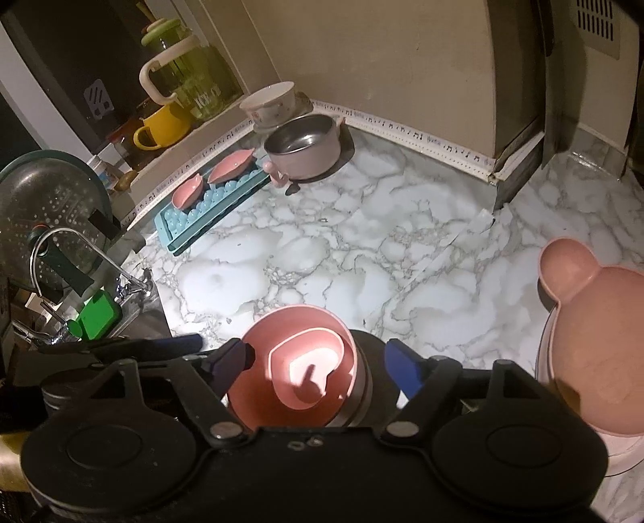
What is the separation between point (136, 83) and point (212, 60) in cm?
15.9

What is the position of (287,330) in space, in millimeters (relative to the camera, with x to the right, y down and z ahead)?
(-24, 50, 264)

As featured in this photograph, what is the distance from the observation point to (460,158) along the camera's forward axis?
327mm

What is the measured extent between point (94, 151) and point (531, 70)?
30.93 inches

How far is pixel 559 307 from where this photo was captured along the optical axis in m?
0.194

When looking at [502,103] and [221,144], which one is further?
[221,144]

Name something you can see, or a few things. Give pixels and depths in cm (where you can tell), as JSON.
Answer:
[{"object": "smaller heart-shaped pink dish", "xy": [309, 375], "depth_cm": 25.4}, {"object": "pink bear-shaped plate", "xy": [595, 330]}]

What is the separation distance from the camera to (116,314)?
0.490 meters

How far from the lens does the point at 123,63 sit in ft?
1.236

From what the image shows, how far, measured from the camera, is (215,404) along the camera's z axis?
6.6 cm

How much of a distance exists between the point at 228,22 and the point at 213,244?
444mm

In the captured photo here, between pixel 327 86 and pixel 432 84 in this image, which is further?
pixel 327 86

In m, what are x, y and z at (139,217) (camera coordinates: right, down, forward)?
(-0.365, -0.116, 0.543)

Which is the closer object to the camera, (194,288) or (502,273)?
(502,273)

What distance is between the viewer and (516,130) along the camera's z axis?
0.283 meters

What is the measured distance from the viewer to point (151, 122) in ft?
1.543

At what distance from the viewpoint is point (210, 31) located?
0.426 m

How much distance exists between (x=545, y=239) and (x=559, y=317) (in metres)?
0.142
